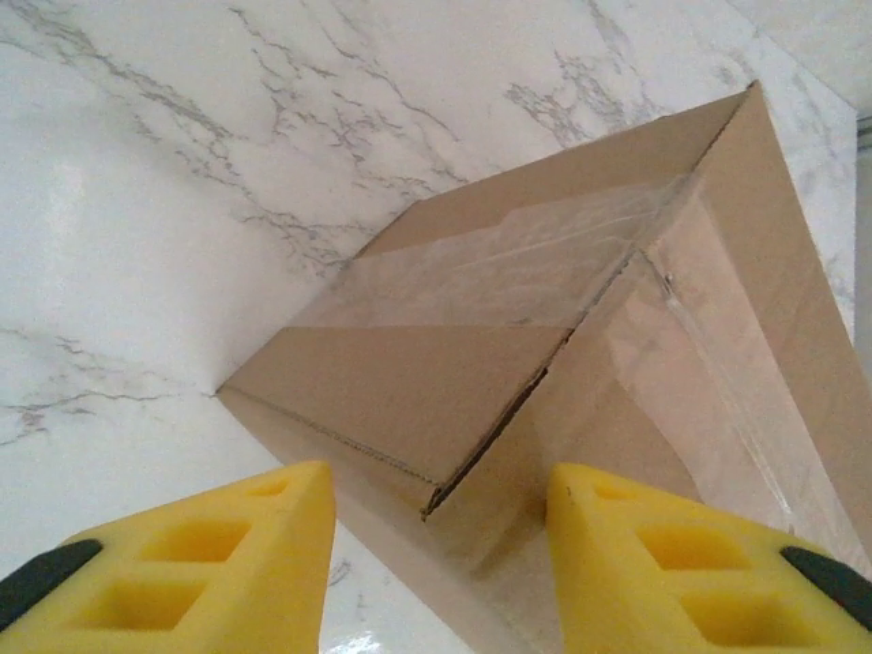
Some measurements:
What is the depth gap between the gripper fingertips and the taped box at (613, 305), along the approach direction only?
1) 4mm
2) 23mm
3) 7mm
4) 12mm
Answer: 2
what correction lines the end effector up with the taped box? horizontal and vertical
1) 33mm left / 26mm up
2) 33mm right / 26mm up
3) 33mm left / 26mm down
4) 33mm right / 26mm down
Answer: 2
